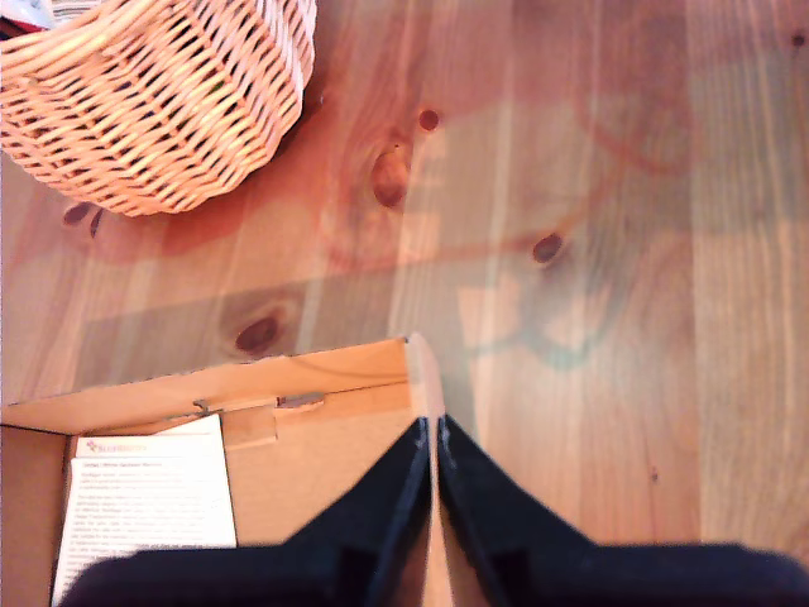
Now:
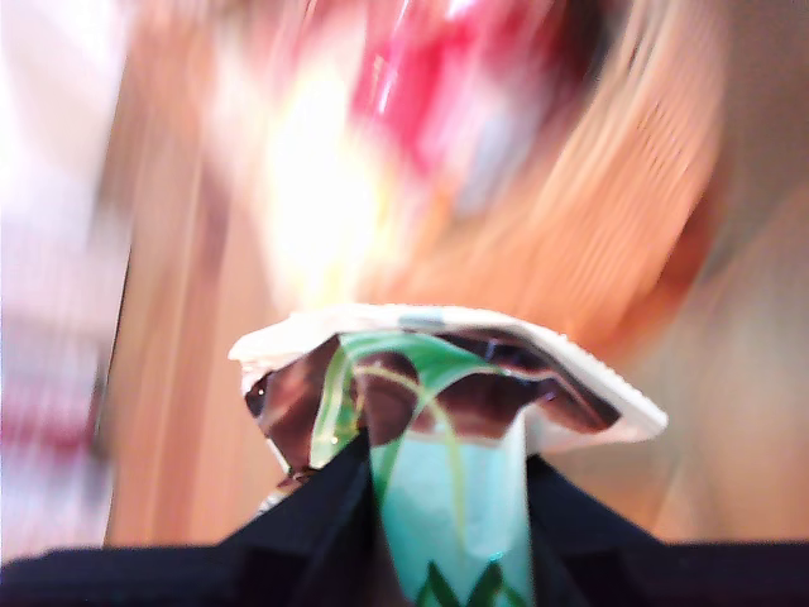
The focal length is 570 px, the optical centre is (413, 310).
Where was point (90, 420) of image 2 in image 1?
out of view
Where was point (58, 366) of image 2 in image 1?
out of view
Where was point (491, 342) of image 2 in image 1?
moved
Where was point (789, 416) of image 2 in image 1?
[629, 325]
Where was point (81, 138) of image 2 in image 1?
out of view
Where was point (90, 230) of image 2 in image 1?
out of view
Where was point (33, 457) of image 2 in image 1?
out of view
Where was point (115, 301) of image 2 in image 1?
out of view
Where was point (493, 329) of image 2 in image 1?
moved
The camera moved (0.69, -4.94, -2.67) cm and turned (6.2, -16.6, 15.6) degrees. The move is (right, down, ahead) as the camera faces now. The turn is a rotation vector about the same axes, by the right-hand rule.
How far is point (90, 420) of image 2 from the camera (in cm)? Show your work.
Match in image 1: out of view, so can't triangulate
Depth ~ 52.9 cm
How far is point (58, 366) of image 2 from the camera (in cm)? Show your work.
Match in image 1: out of view, so can't triangulate
Depth ~ 51.2 cm
